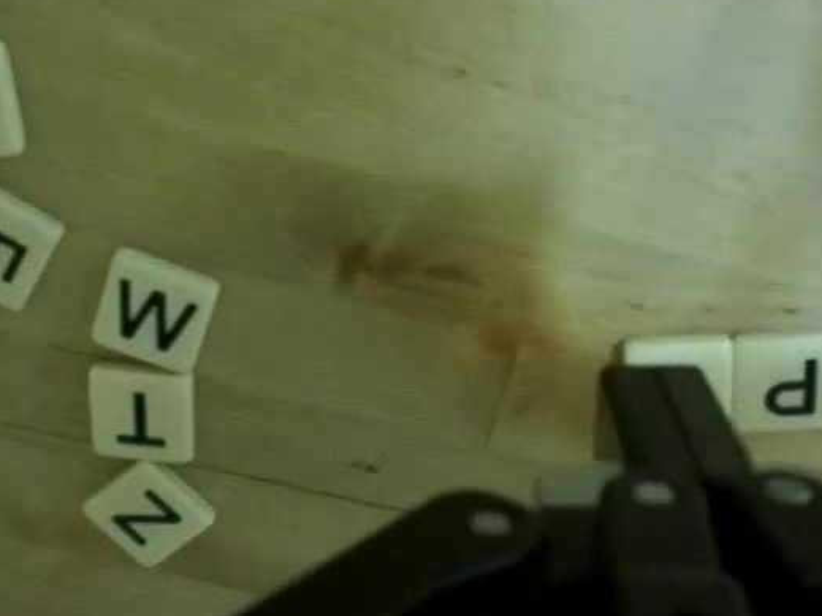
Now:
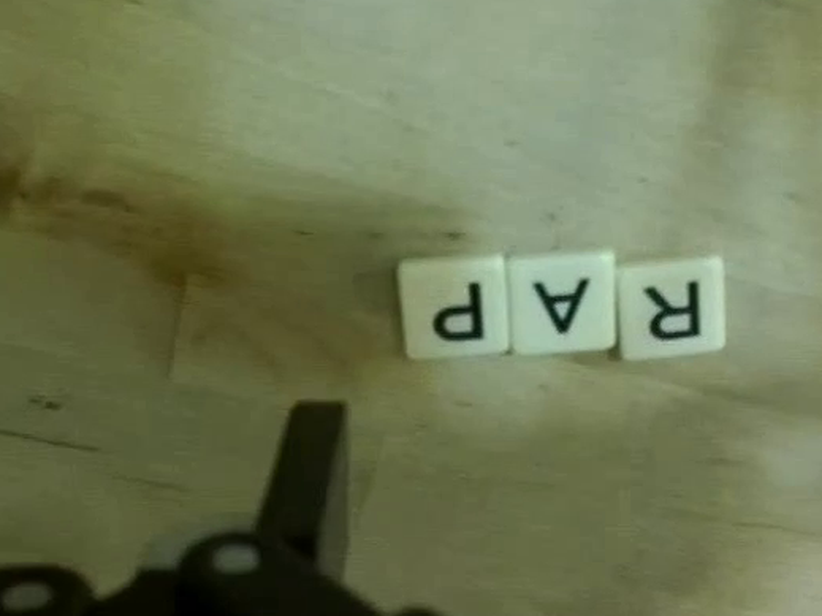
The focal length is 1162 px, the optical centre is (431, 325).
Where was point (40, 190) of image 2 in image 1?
[385, 264]
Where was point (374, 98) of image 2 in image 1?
[726, 178]
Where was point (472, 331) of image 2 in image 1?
[803, 406]
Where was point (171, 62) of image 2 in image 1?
[529, 143]
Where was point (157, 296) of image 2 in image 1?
[488, 366]
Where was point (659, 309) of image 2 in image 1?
out of view
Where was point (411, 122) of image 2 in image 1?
[760, 201]
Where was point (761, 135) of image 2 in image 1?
out of view
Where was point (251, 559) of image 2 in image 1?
on the gripper
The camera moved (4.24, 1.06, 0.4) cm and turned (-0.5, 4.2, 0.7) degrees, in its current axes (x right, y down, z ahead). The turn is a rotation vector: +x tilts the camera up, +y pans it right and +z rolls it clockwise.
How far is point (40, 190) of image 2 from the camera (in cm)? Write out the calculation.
Same point in image 1: (385, 264)
Lens distortion: small
With the camera's turn undone = (385, 264) rotated by (0.5, -4.2, -0.7) degrees = (298, 255)
Shift in x = 298 - 40 = 258 px
Pixels from centre = 298 - 431 = -133 px
Depth = (focal length * move right - pixels from centre * move ahead) / shift = (1162 * 4.24 - (-133) * 0.4) / 258 = (4926.88 - (-53.2)) / 258 = 4980.08 / 258 = 19.3 cm
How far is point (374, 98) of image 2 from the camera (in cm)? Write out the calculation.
Same point in image 1: (726, 178)
Lens distortion: small
With the camera's turn undone = (726, 178) rotated by (0.5, -4.2, -0.7) degrees = (635, 167)
Shift in x = 635 - 374 = 261 px
Pixels from centre = 635 - 431 = 204 px
Depth = (focal length * move right - pixels from centre * move ahead) / shift = (1162 * 4.24 - 204 * 0.4) / 261 = (4926.88 - 81.6) / 261 = 4845.28 / 261 = 18.6 cm
